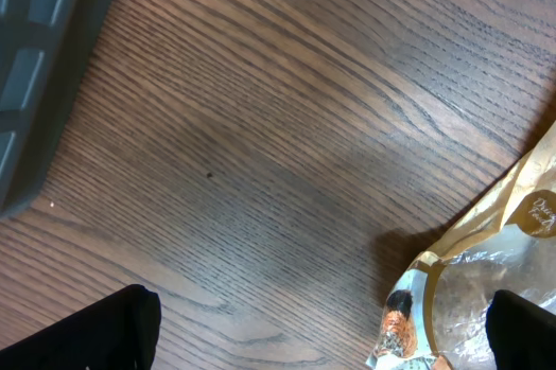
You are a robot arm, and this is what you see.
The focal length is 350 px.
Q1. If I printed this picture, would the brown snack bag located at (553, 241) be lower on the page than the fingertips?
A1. No

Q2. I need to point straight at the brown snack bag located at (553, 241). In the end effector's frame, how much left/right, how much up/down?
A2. Right: 0.109 metres, then down: 0.022 metres

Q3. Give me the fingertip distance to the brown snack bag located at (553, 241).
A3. About 0.127 metres

